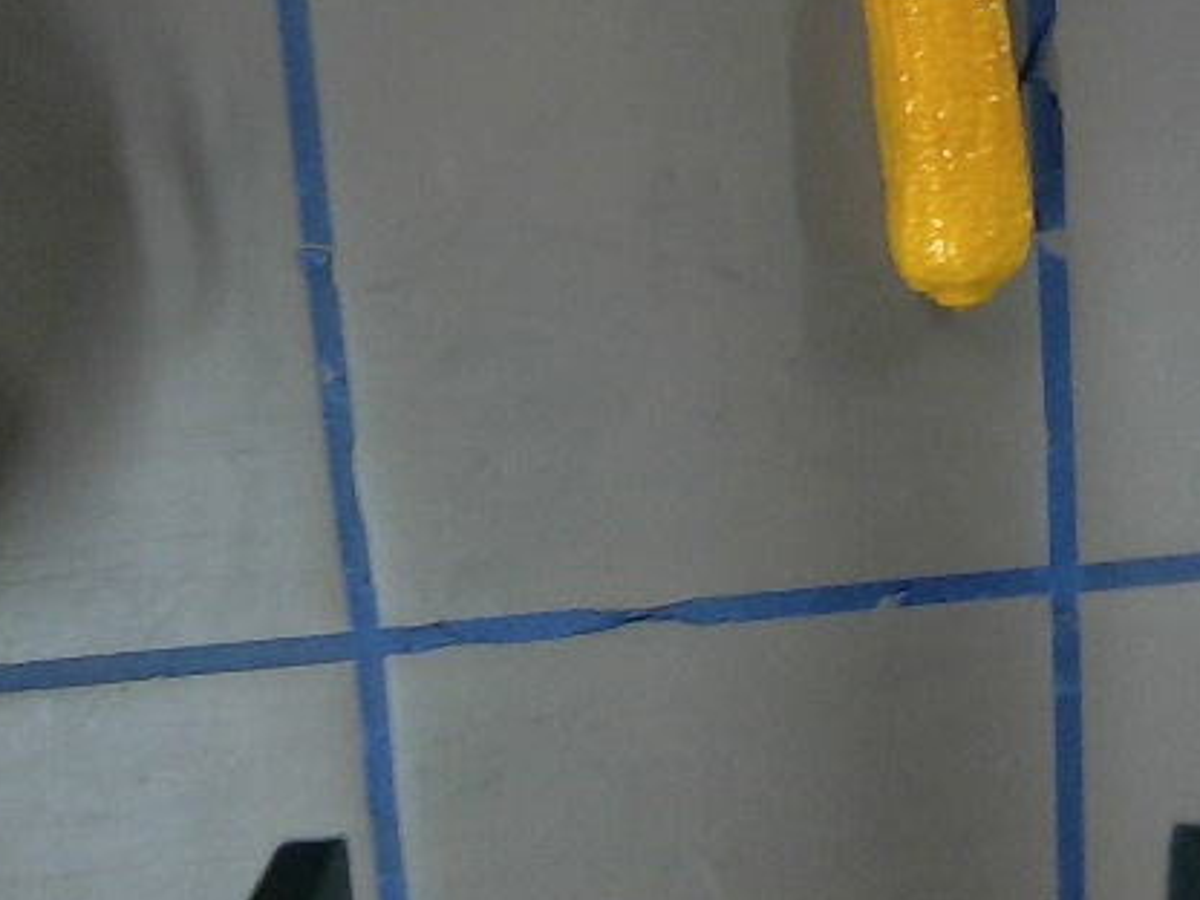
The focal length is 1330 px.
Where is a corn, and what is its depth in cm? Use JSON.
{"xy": [944, 76], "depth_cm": 38.8}
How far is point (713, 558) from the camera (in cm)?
44.7
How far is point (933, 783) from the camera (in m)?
0.46
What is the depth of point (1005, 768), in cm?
46.2
